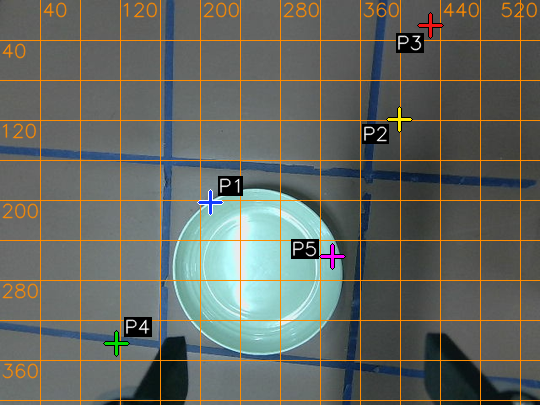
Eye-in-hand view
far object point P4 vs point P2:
Point P4.
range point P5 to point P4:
0.31 m.
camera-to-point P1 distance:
0.47 m.
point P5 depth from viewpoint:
0.47 m.
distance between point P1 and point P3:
0.32 m.
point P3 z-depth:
0.43 m.
